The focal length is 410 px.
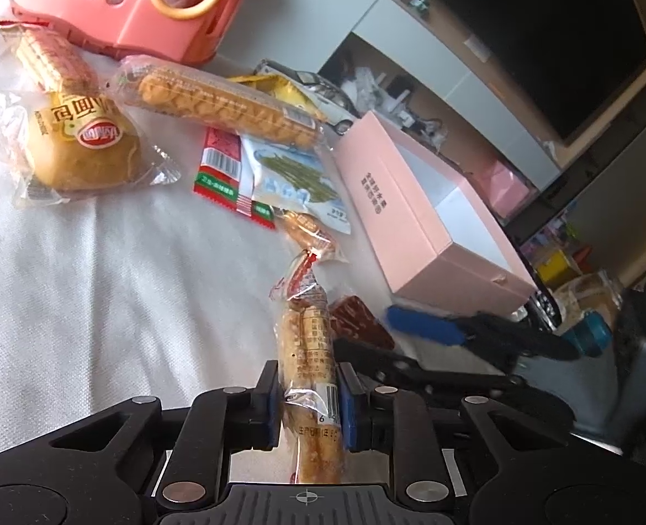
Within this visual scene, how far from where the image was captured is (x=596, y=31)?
1.608 metres

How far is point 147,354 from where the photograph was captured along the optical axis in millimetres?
165

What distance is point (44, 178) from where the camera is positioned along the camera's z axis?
168mm

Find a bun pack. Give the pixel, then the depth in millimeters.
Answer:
(83, 151), 175 millimeters

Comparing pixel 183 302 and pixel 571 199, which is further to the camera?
pixel 571 199

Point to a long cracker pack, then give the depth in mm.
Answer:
(221, 104), 273 mm

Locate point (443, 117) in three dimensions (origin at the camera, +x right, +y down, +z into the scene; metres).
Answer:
(0.671, -0.804, 2.142)

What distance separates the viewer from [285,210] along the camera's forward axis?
0.949 feet

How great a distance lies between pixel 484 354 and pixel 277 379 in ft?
0.573

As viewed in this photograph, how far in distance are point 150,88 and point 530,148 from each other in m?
2.335

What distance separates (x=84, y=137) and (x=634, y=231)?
4.613m

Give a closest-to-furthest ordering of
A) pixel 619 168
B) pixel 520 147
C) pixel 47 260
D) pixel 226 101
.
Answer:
pixel 47 260
pixel 226 101
pixel 520 147
pixel 619 168

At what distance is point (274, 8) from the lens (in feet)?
4.059

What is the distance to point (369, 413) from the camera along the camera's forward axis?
0.103 meters

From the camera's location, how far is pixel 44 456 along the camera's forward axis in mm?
58

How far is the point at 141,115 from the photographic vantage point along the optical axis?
0.874 ft

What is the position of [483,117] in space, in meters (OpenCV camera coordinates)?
(0.801, -0.717, 1.858)

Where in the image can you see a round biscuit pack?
[308,350]

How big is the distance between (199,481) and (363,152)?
0.382 m

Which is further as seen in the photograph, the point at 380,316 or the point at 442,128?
the point at 442,128
